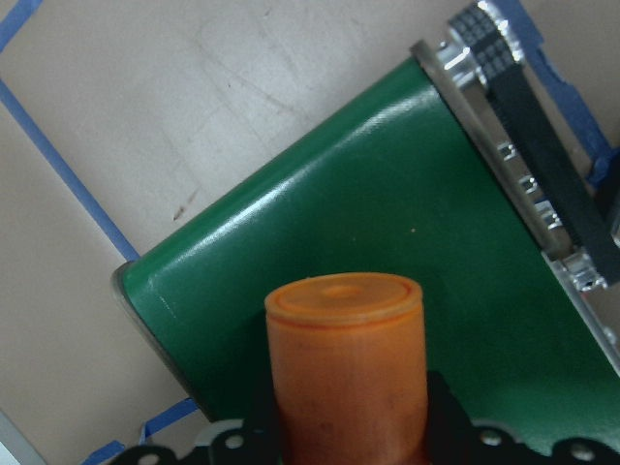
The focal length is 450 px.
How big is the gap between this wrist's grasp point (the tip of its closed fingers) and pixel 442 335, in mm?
41

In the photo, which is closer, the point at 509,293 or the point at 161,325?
the point at 509,293

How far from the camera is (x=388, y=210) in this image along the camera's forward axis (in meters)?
0.158

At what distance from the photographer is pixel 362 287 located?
14.9 centimetres

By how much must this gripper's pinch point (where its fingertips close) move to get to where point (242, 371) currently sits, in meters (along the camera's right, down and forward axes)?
(-0.042, 0.001, 0.030)

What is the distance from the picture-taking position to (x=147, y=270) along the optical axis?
188 millimetres

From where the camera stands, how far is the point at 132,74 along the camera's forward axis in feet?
0.799

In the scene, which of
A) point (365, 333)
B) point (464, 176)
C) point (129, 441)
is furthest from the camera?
point (129, 441)

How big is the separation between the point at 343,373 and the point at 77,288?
23.6 cm

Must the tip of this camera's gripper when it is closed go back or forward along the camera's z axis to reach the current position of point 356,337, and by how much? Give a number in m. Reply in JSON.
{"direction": "back", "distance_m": 0.037}

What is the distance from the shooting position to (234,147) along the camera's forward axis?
24.2cm

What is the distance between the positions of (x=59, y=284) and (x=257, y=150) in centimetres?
16.9

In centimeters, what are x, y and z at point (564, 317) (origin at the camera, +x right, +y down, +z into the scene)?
(8.7, 2.9, 15.5)

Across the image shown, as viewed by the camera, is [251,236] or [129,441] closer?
[251,236]

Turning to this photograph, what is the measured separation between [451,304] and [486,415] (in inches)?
1.87

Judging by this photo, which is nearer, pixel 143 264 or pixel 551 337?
pixel 551 337

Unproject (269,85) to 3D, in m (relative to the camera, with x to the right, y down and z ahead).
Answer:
(-0.022, -0.076, 0.229)

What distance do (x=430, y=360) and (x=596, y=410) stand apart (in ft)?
0.200

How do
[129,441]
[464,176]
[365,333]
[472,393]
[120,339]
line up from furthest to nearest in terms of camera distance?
[129,441] → [120,339] → [472,393] → [464,176] → [365,333]

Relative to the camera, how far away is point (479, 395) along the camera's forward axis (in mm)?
171

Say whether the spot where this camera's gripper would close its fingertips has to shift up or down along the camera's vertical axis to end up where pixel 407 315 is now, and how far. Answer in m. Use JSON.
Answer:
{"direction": "up", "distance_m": 0.034}

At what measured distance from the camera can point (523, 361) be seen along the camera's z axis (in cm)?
16.3

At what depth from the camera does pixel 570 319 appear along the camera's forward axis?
0.509 ft

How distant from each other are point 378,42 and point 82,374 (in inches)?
11.41

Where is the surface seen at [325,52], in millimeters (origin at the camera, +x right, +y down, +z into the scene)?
(6, -88, 218)

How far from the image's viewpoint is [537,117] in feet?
0.487

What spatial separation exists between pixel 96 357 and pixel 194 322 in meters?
0.164
